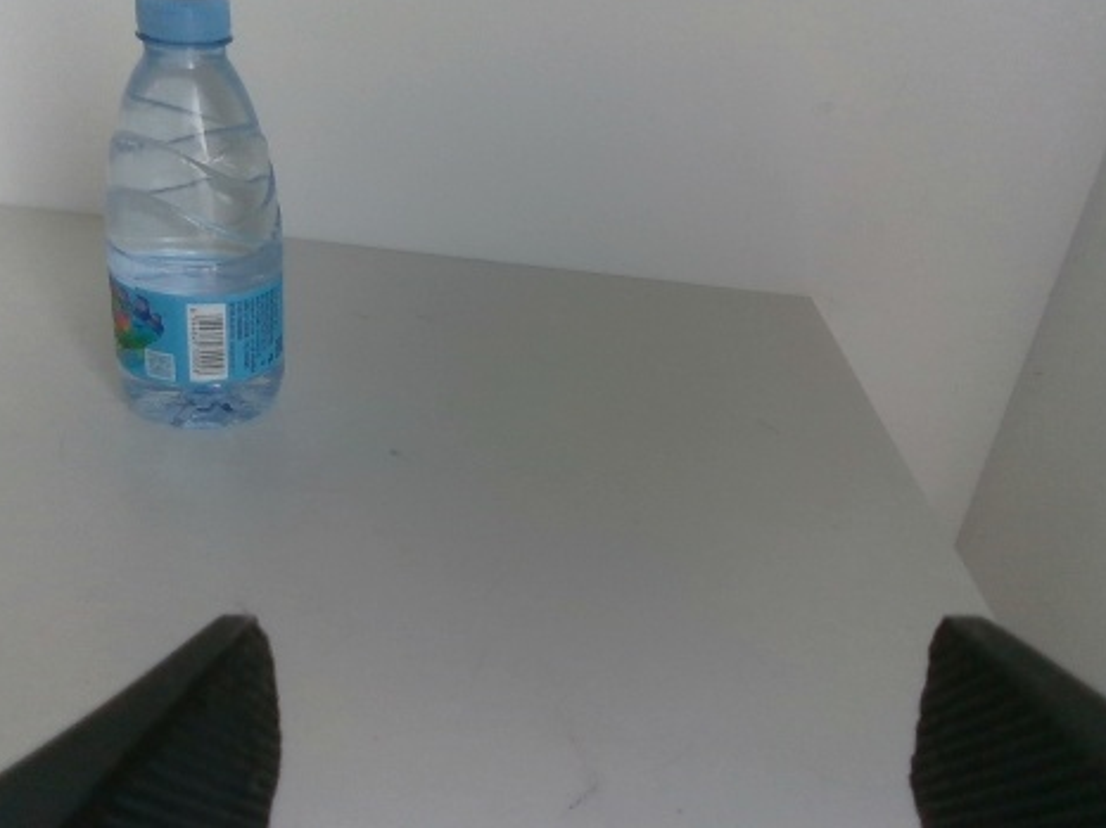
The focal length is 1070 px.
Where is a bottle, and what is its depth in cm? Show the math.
Position in the image: (193, 200)
Edges: (107, 208), (275, 205)
Size in the image = sqrt((275 - 107)**2 + (208 - 205)**2) = 168 px
Real size ~ 6.2 cm
Distance from the camera = focal length * real size / size in the image = 1070 * 6.2 / 168 = 39.5 cm
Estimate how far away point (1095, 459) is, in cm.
61.2
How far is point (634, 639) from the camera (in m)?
0.360
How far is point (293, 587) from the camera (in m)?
0.363
